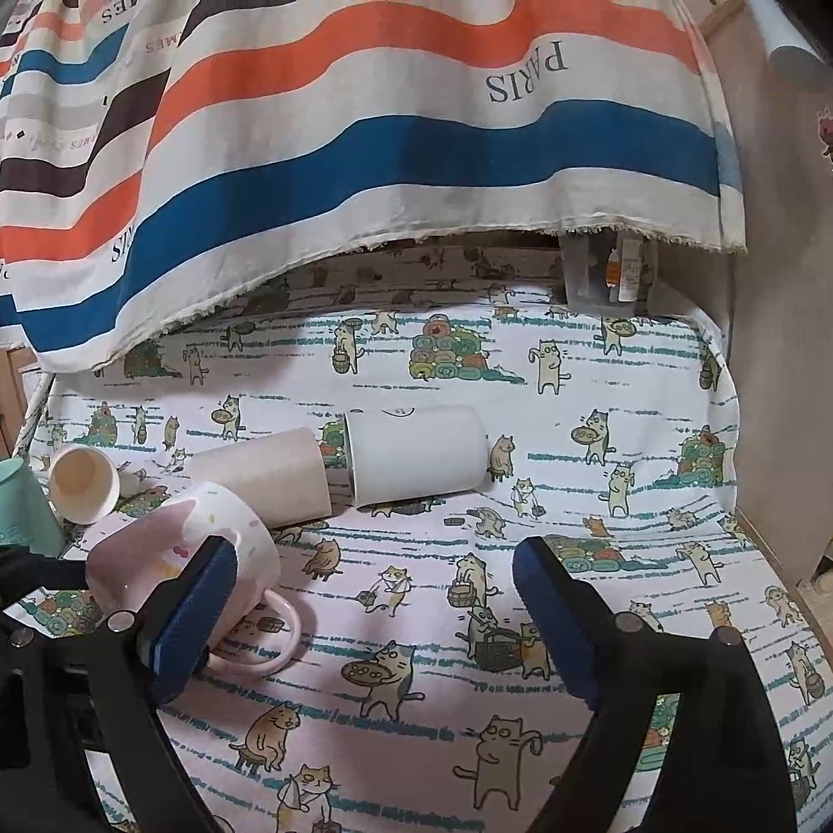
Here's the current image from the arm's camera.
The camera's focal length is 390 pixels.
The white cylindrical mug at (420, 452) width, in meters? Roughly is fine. Close to 0.07 meters.
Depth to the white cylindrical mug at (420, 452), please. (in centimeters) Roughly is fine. Estimated at 30 centimeters.
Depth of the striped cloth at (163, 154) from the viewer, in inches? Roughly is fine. That's 10 inches.
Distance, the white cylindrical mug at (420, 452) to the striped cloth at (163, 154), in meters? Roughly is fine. Roughly 0.36 meters.
